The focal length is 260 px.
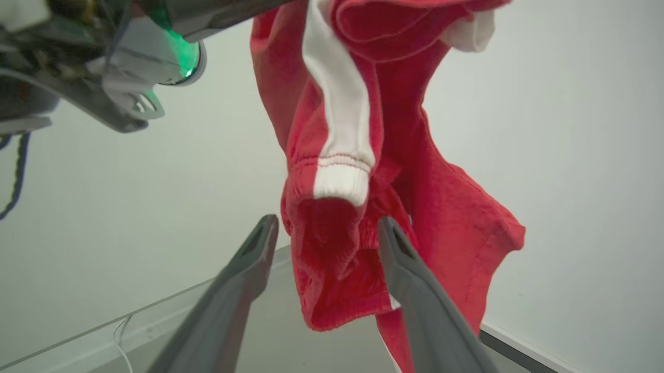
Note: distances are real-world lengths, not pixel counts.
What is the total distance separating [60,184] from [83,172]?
0.142ft

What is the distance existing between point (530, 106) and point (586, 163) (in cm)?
13.2

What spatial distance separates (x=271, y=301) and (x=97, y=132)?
571 mm

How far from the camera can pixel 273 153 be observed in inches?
29.18

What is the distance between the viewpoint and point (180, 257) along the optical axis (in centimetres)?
65.3

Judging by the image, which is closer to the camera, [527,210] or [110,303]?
[527,210]

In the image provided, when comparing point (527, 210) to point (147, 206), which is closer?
point (527, 210)

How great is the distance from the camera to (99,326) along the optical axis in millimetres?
594

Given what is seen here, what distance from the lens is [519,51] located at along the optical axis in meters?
0.439

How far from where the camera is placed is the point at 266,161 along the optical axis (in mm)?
733

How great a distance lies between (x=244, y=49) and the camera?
603 millimetres

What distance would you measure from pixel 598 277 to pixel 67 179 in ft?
3.322

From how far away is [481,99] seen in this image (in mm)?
505

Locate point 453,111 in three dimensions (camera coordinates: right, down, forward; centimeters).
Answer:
(26.9, -16.5, 55.0)

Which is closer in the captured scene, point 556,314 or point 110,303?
point 556,314

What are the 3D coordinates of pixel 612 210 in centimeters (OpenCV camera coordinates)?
(46.9, 3.9, 39.5)

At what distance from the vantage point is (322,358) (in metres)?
0.568

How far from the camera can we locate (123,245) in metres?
0.569

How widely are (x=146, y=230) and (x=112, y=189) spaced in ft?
0.390

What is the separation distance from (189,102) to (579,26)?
2.435 ft

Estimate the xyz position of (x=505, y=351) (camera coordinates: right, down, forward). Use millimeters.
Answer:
(411, 389, 575)
